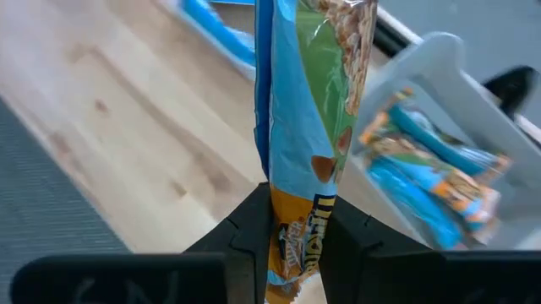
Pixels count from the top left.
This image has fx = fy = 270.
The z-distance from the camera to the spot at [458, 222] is 10.2 inches.
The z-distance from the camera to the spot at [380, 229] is 2.7 inches.
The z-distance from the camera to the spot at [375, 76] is 12.5 inches.
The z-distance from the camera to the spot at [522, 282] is 1.4 inches.
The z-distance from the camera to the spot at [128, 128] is 13.0 inches.
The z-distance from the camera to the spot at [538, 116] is 11.8 inches.
